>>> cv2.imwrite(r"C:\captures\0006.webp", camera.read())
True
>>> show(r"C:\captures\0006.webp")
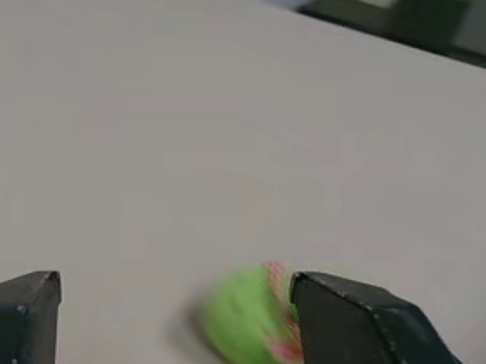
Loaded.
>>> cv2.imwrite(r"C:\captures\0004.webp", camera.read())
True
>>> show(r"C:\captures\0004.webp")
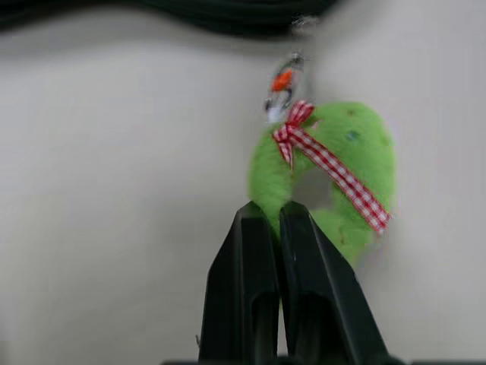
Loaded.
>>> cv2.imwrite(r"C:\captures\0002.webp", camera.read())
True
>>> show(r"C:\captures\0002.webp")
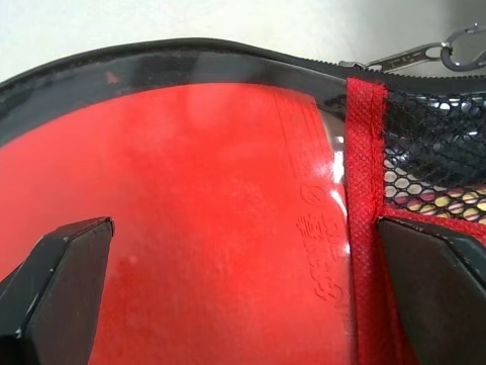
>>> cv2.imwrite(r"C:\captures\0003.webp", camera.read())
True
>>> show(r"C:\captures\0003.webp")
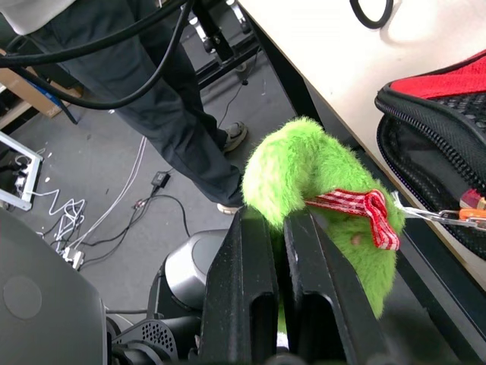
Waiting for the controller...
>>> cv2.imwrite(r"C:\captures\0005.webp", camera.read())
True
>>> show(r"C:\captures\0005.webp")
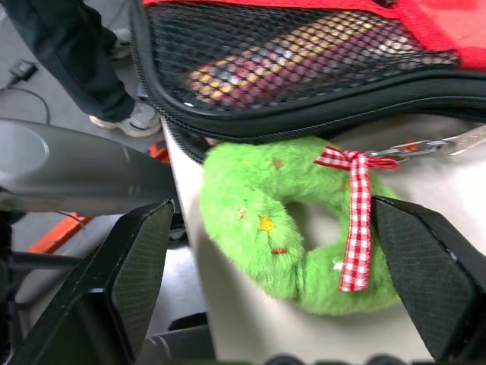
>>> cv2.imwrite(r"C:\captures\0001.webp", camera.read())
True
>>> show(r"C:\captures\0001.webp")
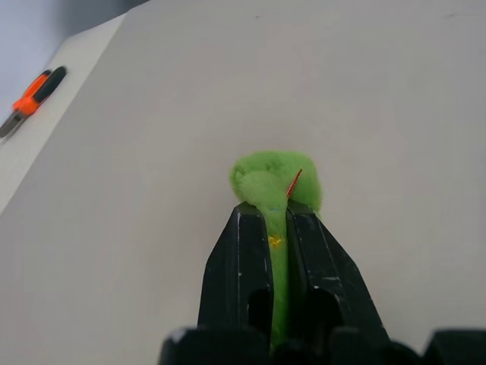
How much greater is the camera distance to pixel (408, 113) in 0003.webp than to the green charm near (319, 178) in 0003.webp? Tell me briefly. 5.1cm more distance.
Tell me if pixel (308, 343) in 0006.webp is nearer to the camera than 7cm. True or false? False
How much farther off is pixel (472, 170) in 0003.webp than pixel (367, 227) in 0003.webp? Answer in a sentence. Pixel (472, 170) in 0003.webp is farther by 2.2cm.
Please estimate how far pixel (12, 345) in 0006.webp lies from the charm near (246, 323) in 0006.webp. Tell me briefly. Best guess: 19.5cm.
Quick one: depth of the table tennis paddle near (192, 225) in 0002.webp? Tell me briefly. Estimated at 11.4cm.
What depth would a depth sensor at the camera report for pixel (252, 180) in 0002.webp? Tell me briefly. 11.8cm.
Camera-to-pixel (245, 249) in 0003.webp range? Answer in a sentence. Its depth is about 7.0cm.
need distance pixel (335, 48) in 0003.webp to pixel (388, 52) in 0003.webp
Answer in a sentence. It comes to 5.3cm.
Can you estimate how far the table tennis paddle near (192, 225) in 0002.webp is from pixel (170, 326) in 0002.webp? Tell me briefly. About 2.8cm.
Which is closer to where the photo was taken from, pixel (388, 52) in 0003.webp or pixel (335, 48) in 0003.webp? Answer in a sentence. Pixel (388, 52) in 0003.webp is the nearer one.
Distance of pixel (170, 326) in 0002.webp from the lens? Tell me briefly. 10.1cm.
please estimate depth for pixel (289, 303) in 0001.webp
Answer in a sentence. I'd estimate 7.0cm.
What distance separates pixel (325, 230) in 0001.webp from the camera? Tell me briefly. Around 7.4cm.
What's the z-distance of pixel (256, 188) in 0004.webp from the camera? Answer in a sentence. It's 9.0cm away.
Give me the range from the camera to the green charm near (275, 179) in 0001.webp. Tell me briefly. Somewhere near 9.5cm.
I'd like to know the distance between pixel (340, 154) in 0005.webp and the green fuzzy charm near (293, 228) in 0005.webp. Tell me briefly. Estimated: 3.1cm.
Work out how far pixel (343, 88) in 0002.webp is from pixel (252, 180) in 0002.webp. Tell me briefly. Roughly 3.8cm.
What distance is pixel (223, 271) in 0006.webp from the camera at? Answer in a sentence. The depth is 29.7cm.
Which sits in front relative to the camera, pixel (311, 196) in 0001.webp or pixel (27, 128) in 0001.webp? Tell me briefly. Should be pixel (311, 196) in 0001.webp.
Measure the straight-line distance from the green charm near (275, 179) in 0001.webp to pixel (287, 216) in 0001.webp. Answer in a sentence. The distance is about 1.7cm.
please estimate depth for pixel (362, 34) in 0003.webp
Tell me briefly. 25.4cm or so.
